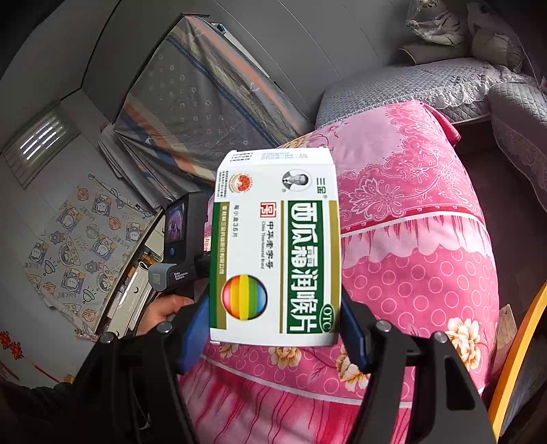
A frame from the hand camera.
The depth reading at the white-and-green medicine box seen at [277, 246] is 0.3 feet.
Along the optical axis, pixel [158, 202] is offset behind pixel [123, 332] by 2.4 feet.
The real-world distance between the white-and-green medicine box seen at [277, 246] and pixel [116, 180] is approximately 9.6 feet.
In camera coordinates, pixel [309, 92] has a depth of 5.0 feet.
